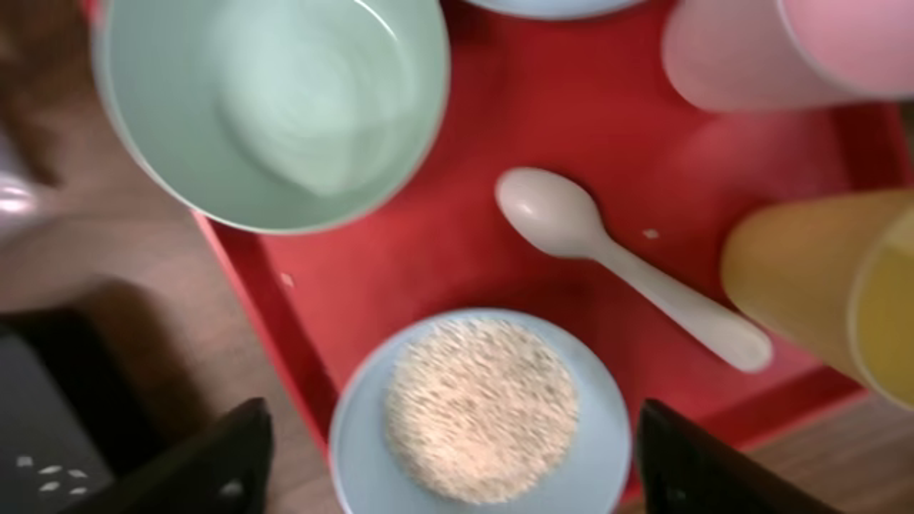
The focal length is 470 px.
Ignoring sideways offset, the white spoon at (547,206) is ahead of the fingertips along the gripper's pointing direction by thirteen centimetres.
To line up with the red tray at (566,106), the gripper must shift right.
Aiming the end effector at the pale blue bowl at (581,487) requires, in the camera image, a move down.
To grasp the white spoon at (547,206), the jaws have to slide right.
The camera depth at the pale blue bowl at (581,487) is twenty centimetres.
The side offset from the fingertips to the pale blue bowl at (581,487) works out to six centimetres right.
